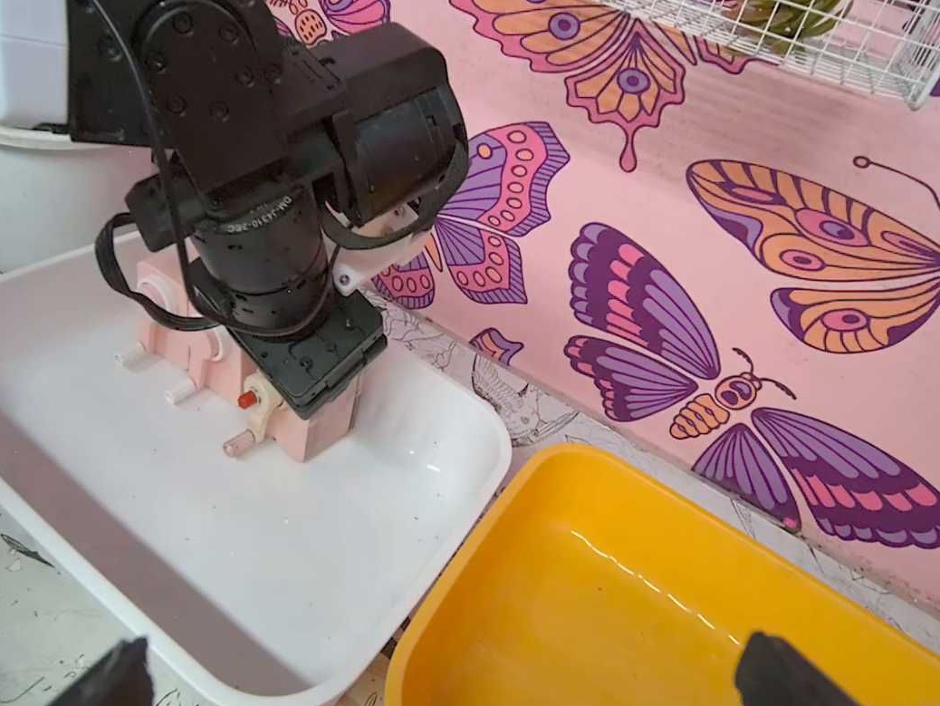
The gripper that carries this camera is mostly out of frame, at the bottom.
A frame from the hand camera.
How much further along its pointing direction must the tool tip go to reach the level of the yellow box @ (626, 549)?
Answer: ~26.6 cm
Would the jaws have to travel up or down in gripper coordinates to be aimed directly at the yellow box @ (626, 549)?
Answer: down
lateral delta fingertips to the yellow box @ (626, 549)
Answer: 12.6 cm to the right
